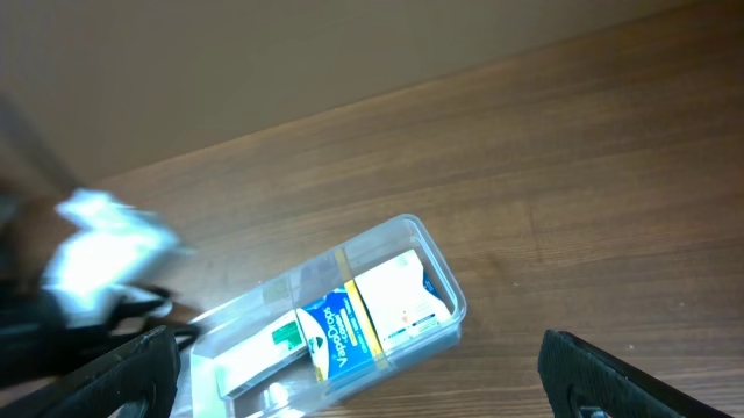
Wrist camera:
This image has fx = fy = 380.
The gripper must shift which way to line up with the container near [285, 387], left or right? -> left
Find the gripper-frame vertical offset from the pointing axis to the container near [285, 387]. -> down 27.7 cm
